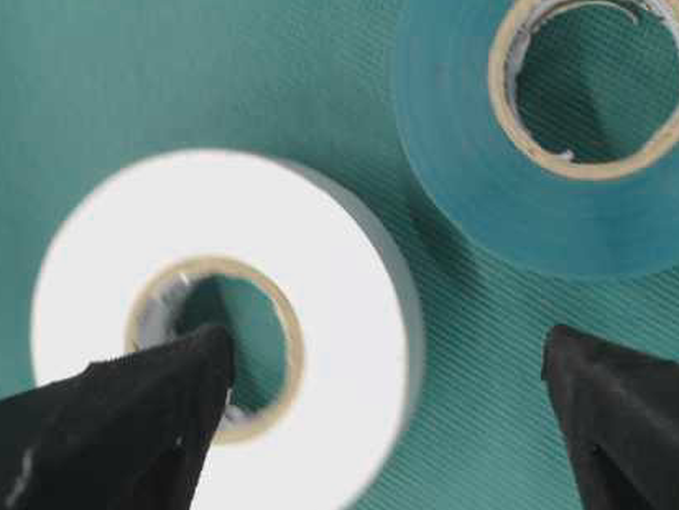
What's the depth of the point at [171, 454] in this frame? Answer in a sentence.
The range from the camera to the point at [171, 454] is 13.3 centimeters.
Give me the range from the camera to the point at [377, 17]. Answer in a sentence.
The distance between the lens and the point at [377, 17] is 21.3 centimeters.
quick q: the point at [4, 196] under 20 centimeters from the cam? Answer yes or no.
no
